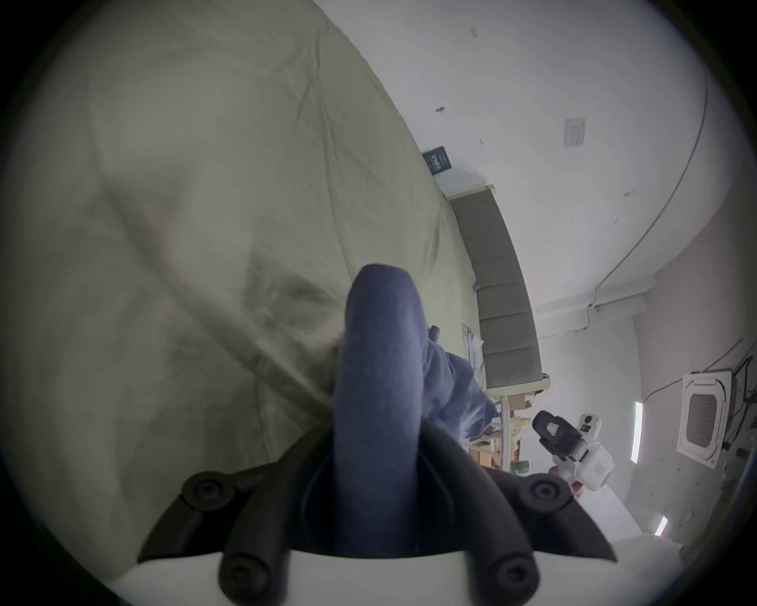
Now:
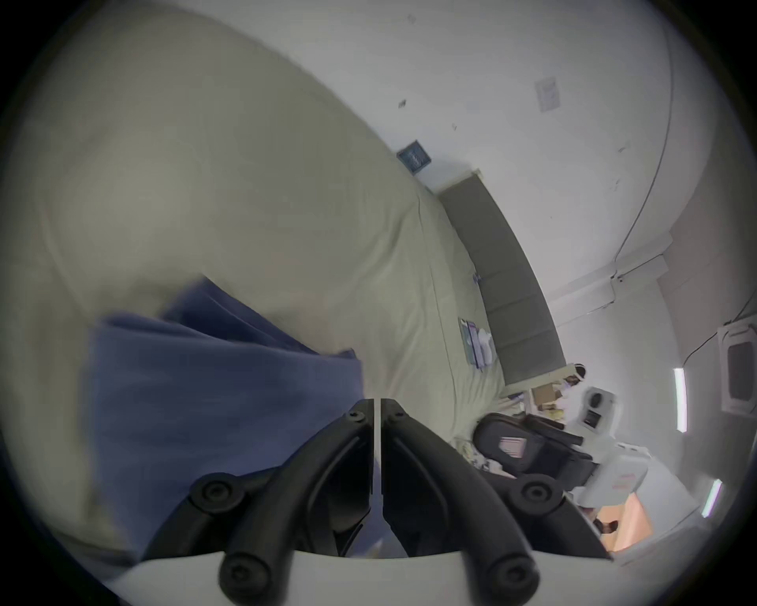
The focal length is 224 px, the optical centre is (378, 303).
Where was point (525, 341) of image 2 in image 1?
[512, 353]
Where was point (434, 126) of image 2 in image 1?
[462, 135]
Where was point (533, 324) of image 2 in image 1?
[521, 339]
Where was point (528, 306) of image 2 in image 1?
[518, 322]
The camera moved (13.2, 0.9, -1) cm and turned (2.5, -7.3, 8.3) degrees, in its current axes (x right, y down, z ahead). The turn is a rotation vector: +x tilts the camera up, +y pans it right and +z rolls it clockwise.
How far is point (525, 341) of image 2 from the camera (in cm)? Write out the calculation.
In image 1: (512, 353)
Lens distortion: too large to triangulate
Depth by eye ~ 84.7 cm
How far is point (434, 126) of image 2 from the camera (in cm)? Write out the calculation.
In image 1: (462, 135)
Lens distortion: too large to triangulate
Depth by eye ~ 86.9 cm
